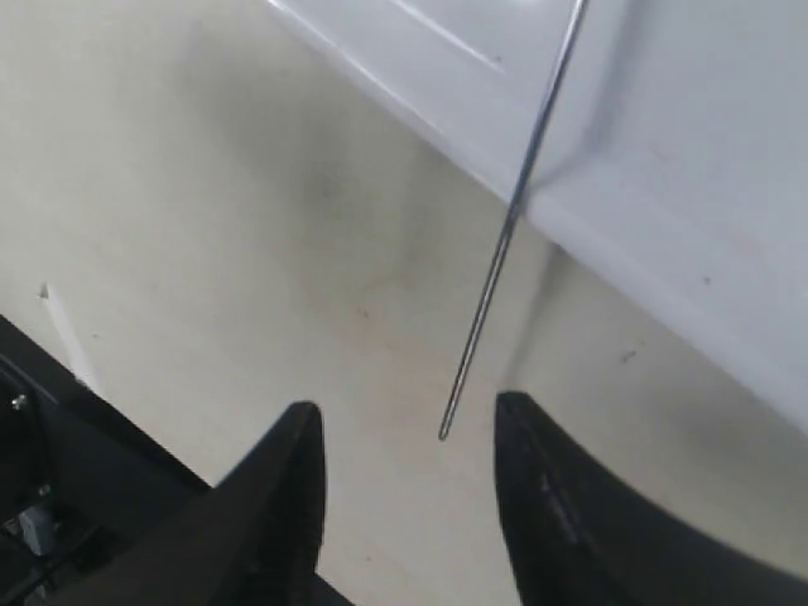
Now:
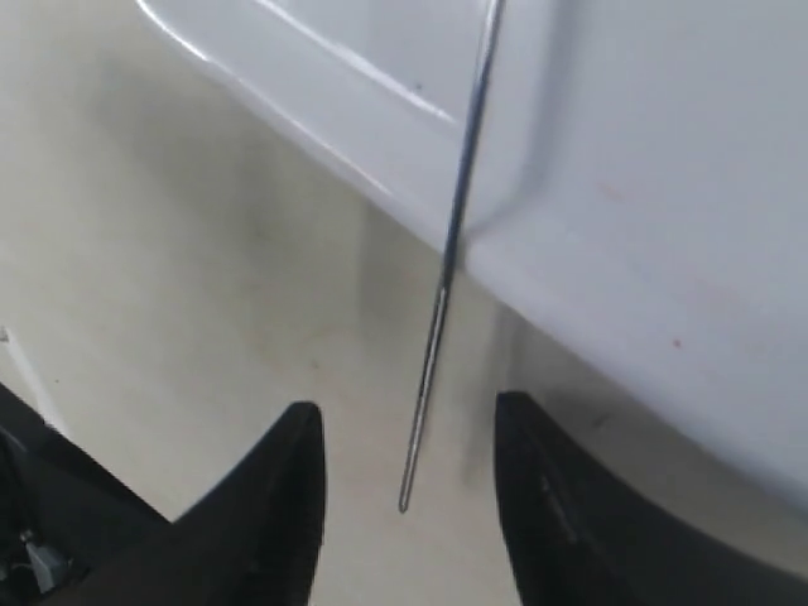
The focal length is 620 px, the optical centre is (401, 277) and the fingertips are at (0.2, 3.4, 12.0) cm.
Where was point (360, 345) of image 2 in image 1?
[414, 293]
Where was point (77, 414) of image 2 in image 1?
[111, 371]
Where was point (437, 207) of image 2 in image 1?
[507, 163]
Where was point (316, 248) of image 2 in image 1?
[382, 202]
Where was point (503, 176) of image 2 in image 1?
[567, 136]
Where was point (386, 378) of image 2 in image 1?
[435, 321]
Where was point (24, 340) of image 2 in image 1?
[63, 295]
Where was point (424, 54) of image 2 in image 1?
[506, 31]
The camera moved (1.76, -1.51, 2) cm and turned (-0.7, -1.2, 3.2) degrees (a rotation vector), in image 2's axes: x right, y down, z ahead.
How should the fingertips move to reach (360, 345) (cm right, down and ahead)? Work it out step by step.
In image 1: (414, 293)
Lens distortion: small
Corrected for the turn = (414, 293) rotated by (0.7, 1.2, -3.2) degrees = (428, 284)
Shift in x = 428 - 360 = 68 px
Pixels from centre = 428 - 401 = 27 px
Depth = (focal length * move right - pixels from centre * move ahead) / shift = (620 * 1.76 - 27 * 2) / 68 = (1091.2 - 54) / 68 = 1037.2 / 68 = 15.3 cm
Right of the camera = (x - centre x) * depth / focal length = (360 - 401) * 15.3 / 620 = -1.0 cm
Down from the camera = (y - centre y) * depth / focal length = (345 - 277) * 15.3 / 620 = 1.7 cm
From the fingertips = (right, down, depth) - fingertips = (-1.0, 1.7, 15.3) - (0.2, 3.4, 12.0) = (-1.2, -1.7, 3.3) cm
Between the fingers? no
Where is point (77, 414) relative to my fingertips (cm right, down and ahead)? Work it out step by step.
In image 1: (111, 371)
Lens distortion: small
Corrected for the turn = (111, 371) rotated by (0.7, 1.2, -3.2) degrees = (133, 378)
Shift in x = 133 - 77 = 56 px
Pixels from centre = 133 - 401 = -268 px
Depth = (focal length * move right - pixels from centre * move ahead) / shift = (620 * 1.76 - (-268) * 2) / 56 = (1091.2 - (-536)) / 56 = 1627.2 / 56 = 29.1 cm
Right of the camera: about -15.0 cm
Down from the camera: about 6.4 cm
From the fingertips = (right, down, depth) - fingertips = (-15.0, 6.4, 29.1) - (0.2, 3.4, 12.0) = (-15.2, 3.0, 17.1) cm
Between the fingers? no
